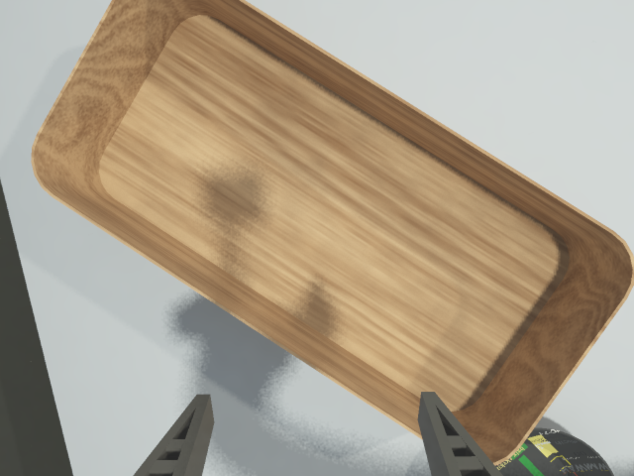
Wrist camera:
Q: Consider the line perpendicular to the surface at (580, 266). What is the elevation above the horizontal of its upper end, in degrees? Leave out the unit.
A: 0
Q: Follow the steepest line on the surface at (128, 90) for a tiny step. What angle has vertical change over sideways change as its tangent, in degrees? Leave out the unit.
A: 90
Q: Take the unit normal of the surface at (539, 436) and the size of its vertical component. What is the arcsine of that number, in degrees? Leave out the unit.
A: 45
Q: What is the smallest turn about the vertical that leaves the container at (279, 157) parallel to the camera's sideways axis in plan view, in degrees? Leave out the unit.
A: 33
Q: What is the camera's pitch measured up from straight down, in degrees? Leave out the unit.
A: 5
